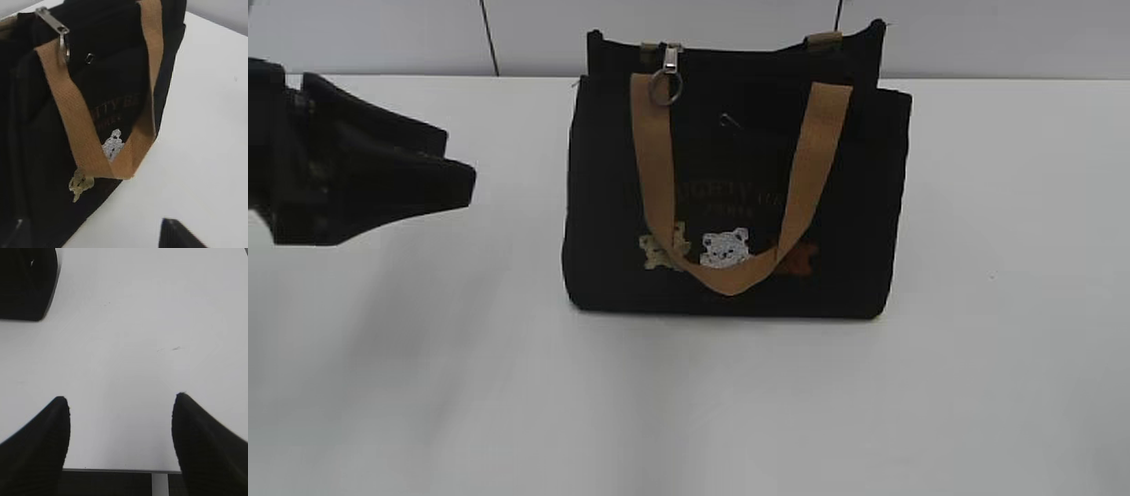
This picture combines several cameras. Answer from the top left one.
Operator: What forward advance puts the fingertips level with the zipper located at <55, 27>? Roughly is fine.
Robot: approximately 11cm
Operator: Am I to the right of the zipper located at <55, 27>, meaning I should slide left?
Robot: yes
